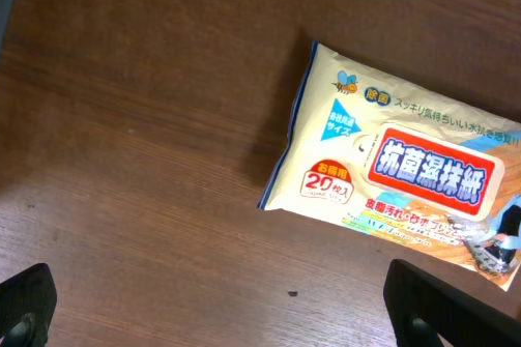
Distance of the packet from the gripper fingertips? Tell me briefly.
8.5 inches away.
